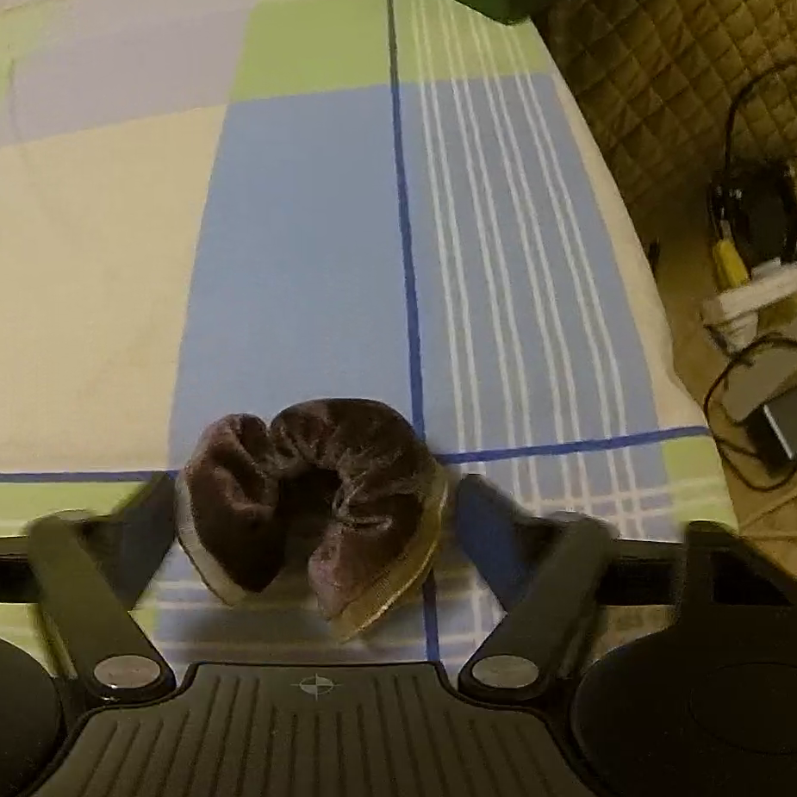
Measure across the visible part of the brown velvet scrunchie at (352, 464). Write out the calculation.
Physical size ~ 5.4 cm
Opposite edges: (186, 464), (436, 546)
Size in the image = sqrt((436 - 186)**2 + (546 - 464)**2) = 263 px
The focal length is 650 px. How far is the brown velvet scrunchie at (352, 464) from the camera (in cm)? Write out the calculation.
Depth = focal length * physical size / size in the image = 650 * 5.4 / 263 = 13.3 cm
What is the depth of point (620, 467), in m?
0.167
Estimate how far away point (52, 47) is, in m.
0.336
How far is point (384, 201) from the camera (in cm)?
23.1
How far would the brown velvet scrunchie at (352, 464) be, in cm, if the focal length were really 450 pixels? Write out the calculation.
Depth = focal length * physical size / size in the image = 450 * 5.4 / 263 = 9.2 cm
